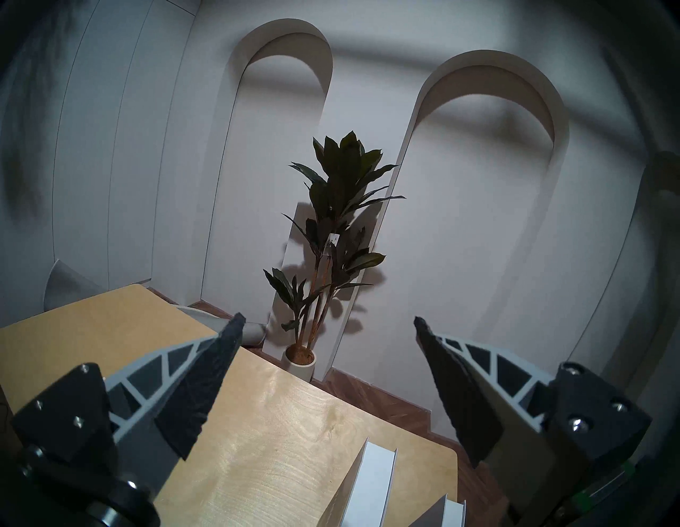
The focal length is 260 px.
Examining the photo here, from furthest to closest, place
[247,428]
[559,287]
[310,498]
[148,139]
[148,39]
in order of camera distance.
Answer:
1. [148,139]
2. [148,39]
3. [559,287]
4. [247,428]
5. [310,498]

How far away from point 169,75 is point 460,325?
2609 mm

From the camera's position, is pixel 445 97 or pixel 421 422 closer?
pixel 445 97

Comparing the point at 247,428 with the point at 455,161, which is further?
the point at 455,161

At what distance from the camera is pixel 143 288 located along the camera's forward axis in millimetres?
888

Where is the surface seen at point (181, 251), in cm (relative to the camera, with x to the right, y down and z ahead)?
(-118.4, -8.4, 194.2)

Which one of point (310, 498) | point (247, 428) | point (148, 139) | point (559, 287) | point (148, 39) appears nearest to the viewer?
point (310, 498)

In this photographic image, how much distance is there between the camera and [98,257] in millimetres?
1597

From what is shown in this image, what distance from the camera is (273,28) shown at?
4.752 feet

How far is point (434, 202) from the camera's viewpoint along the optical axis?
1.483m

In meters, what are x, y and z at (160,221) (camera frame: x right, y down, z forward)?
(-1.390, -0.324, 1.954)

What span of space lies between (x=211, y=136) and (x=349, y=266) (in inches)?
52.35

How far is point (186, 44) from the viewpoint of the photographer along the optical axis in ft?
5.080

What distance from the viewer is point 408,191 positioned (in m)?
1.522

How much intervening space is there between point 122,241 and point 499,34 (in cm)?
272.0

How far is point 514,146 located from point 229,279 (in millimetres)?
2161

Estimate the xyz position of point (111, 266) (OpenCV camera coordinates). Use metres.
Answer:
(-1.655, 0.033, 1.716)

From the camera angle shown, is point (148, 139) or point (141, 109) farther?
point (148, 139)

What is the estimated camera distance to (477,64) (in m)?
1.232

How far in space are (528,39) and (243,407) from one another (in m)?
1.952

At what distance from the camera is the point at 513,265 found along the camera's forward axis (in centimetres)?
134.6

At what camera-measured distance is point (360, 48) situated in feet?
4.142

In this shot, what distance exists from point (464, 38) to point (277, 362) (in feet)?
7.419
